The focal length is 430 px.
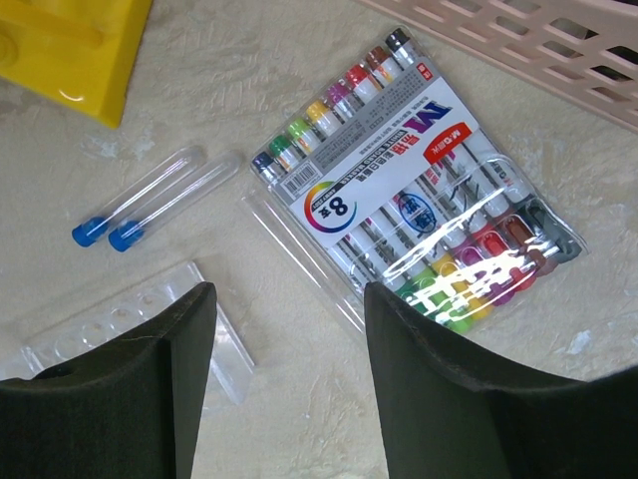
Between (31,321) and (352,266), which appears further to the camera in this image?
(31,321)

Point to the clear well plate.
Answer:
(112, 319)

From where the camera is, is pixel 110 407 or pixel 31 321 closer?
pixel 110 407

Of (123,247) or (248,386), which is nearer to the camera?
(123,247)

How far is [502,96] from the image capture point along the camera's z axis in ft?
0.704

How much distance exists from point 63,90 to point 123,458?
20.3 centimetres

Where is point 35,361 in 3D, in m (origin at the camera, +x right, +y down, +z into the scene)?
(-0.182, 0.078, 0.263)

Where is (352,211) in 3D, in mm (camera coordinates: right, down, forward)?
(16, -14, 217)

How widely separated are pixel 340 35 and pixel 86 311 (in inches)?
8.35

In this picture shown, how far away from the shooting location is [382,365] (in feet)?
0.388

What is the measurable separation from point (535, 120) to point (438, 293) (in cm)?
9.7

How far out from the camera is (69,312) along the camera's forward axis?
0.832 ft

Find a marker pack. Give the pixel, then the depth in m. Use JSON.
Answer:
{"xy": [421, 181], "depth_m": 0.213}

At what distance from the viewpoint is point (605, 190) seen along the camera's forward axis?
8.79 inches

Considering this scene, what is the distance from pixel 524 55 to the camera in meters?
0.189

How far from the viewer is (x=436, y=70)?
0.653 ft

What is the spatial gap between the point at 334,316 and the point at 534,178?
127 mm

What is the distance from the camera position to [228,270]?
24.3 cm

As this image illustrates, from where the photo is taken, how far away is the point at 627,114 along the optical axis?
19.9cm
